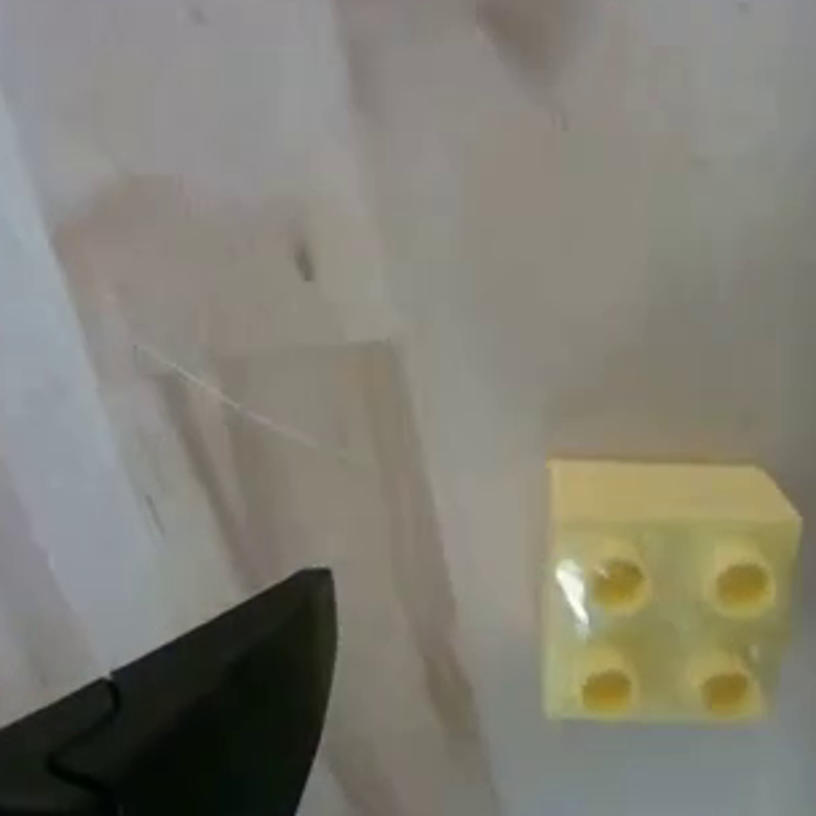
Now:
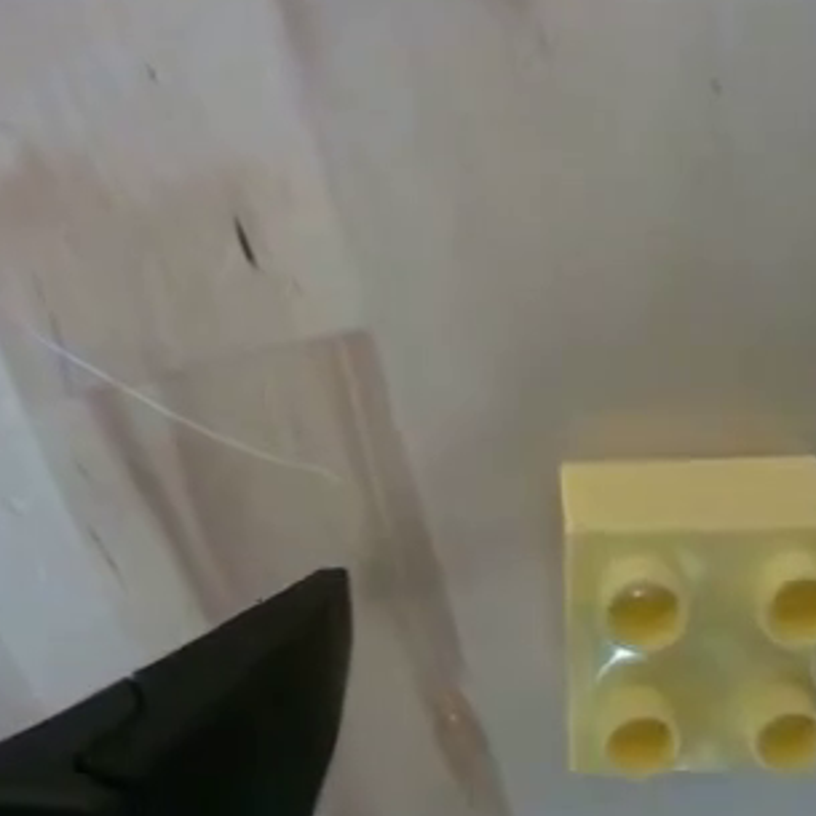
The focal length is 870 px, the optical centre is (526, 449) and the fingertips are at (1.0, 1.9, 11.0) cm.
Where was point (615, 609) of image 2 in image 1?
[590, 582]
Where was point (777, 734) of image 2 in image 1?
[716, 688]
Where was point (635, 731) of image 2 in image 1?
[602, 682]
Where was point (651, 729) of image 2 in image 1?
[615, 680]
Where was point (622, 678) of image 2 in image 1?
[592, 638]
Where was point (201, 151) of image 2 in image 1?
[269, 181]
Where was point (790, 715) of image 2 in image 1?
[727, 674]
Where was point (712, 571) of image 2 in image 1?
[671, 554]
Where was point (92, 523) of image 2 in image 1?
[147, 489]
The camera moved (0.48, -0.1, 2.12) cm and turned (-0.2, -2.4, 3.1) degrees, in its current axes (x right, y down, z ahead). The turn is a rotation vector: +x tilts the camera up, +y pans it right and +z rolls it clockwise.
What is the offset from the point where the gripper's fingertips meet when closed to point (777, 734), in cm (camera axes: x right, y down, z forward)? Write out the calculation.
Match in image 1: (716, 688)
Lens distortion: small
Corrected for the turn = (716, 688) rotated by (0.2, 2.4, -3.1) degrees = (767, 675)
Disparity in y = 675 - 734 = -59 px
Pixels from centre = 675 - 449 = 226 px
Depth = (focal length × move down - pixels from centre × move ahead) / disparity = (870 × (-0.1) - 226 × 2.12) / (-59) = (-87 - 479.12) / (-59) = -566.12 / (-59) = 9.6 cm
Right of the camera = (x - centre x) × depth / focal length = (777 - 526) × 9.6 / 870 = 2.8 cm
Down from the camera = (y - centre y) × depth / focal length = (734 - 449) × 9.6 / 870 = 3.1 cm
Offset = (right, down, depth) - fingertips = (2.8, 3.1, 9.6) - (1.0, 1.9, 11.0) = (1.8, 1.2, -1.4) cm
Between the fingers? yes
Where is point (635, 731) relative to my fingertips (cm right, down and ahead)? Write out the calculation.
Match in image 1: (602, 682)
Lens distortion: small
Corrected for the turn = (602, 682) rotated by (0.2, 2.4, -3.1) degrees = (651, 674)
Disparity in y = 674 - 731 = -57 px
Pixels from centre = 674 - 449 = 225 px
Depth = (focal length × move down - pixels from centre × move ahead) / disparity = (870 × (-0.1) - 225 × 2.12) / (-57) = (-87 - 477) / (-57) = -564 / (-57) = 9.9 cm
Right of the camera = (x - centre x) × depth / focal length = (635 - 526) × 9.9 / 870 = 1.2 cm
Down from the camera = (y - centre y) × depth / focal length = (731 - 449) × 9.9 / 870 = 3.2 cm
Offset = (right, down, depth) - fingertips = (1.2, 3.2, 9.9) - (1.0, 1.9, 11.0) = (0.2, 1.3, -1.1) cm
Between the fingers? yes
